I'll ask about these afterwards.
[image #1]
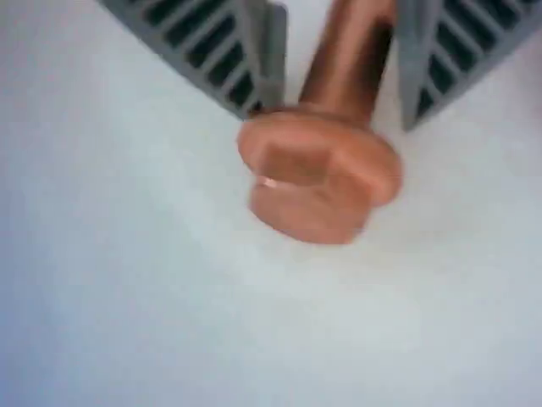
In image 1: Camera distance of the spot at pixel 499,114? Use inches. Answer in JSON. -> {"value_in": 4.3}
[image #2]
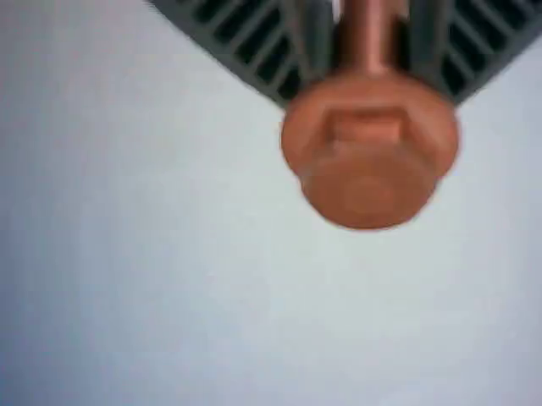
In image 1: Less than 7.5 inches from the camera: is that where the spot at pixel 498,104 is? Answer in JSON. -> {"value": true}
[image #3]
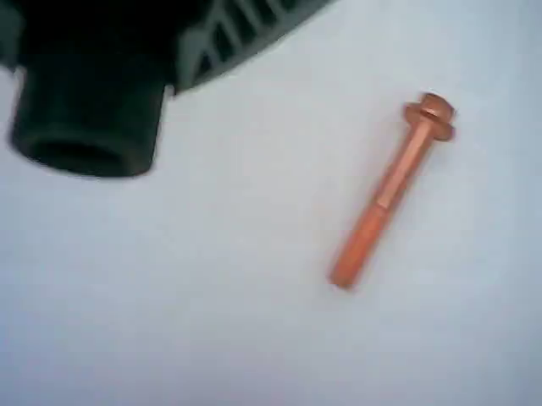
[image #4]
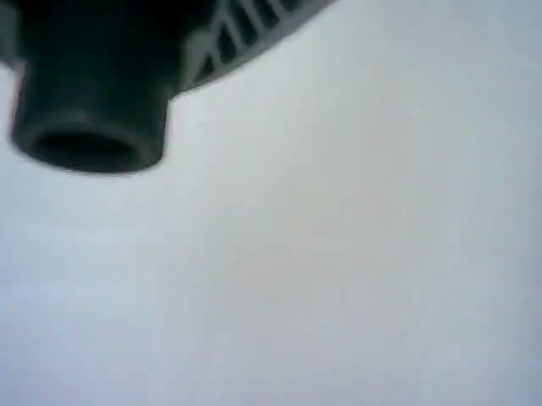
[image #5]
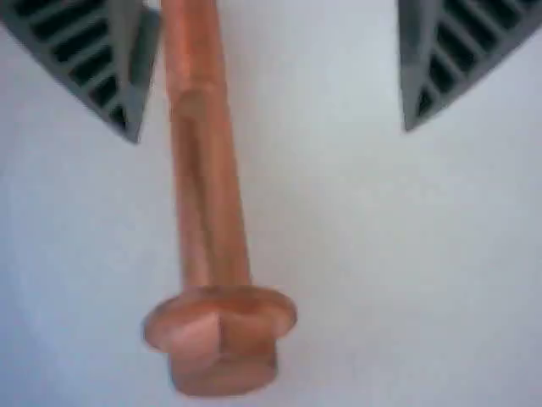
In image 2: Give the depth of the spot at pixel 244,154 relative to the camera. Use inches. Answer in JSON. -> {"value_in": 9.4}
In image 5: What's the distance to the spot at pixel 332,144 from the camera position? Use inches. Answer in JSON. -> {"value_in": 5.7}
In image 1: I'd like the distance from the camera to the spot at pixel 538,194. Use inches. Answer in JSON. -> {"value_in": 4.7}
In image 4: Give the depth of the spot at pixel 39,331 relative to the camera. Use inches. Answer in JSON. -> {"value_in": 9.8}
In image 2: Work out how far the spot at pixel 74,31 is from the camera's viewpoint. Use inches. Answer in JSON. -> {"value_in": 9.0}
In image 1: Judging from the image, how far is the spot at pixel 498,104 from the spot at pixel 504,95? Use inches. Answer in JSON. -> {"value_in": 0.1}
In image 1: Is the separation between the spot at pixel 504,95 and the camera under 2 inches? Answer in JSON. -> {"value": false}
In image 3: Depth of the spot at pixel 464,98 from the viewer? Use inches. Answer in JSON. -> {"value_in": 10.0}
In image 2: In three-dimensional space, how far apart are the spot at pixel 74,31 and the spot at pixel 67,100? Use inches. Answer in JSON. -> {"value_in": 1.6}
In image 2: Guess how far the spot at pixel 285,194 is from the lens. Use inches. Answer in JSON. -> {"value_in": 9.6}
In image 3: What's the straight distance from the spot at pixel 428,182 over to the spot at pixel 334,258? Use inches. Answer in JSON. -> {"value_in": 3.3}
